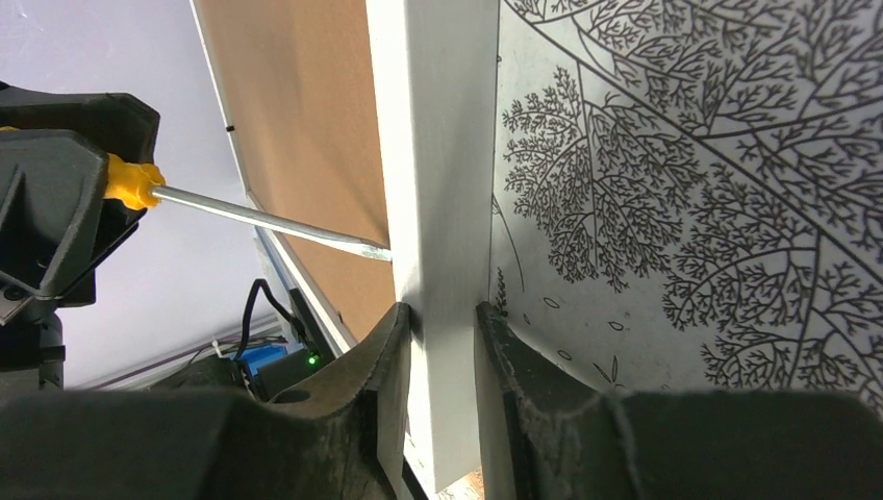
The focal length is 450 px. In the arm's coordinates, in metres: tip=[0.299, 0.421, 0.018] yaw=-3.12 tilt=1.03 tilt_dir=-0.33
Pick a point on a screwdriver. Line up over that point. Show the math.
Screwdriver: at (136, 181)
Going straight down, the gripper lands at: (477, 296)
Gap right in the image: about -0.086 m
Gap up in the image: about 0.032 m
Image right, in the arm's axes = (cos(yaw), sin(yaw)) = (cos(-3.12), sin(-3.12)) = (-1.000, -0.022)
Image up, in the arm's axes = (-sin(yaw), cos(yaw)) = (0.022, -1.000)
Move = gap right * image right + gap up * image up = -0.086 * (-1.000, -0.022) + 0.032 * (0.022, -1.000) = (0.087, -0.030) m
Target = tip + move = (0.299, 0.421) + (0.087, -0.030) = (0.386, 0.391) m
Length of the move = sqrt(0.087^2 + (-0.030)^2) = 0.092 m
Already lined up (within 0.02 m)? 0.092 >= 0.02, so no
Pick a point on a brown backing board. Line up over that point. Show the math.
Brown backing board: at (289, 52)
Going straight down, the gripper lands at: (477, 296)
Gap right in the image: about -0.119 m
Gap up in the image: about 0.065 m
Image right, in the arm's axes = (cos(yaw), sin(yaw)) = (cos(-3.12), sin(-3.12)) = (-1.000, -0.022)
Image up, in the arm's axes = (-sin(yaw), cos(yaw)) = (0.022, -1.000)
Move = gap right * image right + gap up * image up = -0.119 * (-1.000, -0.022) + 0.065 * (0.022, -1.000) = (0.120, -0.062) m
Target = tip + move = (0.299, 0.421) + (0.120, -0.062) = (0.419, 0.359) m
Length of the move = sqrt(0.120^2 + (-0.062)^2) = 0.135 m
Already lined up (within 0.02 m)? 0.135 >= 0.02, so no
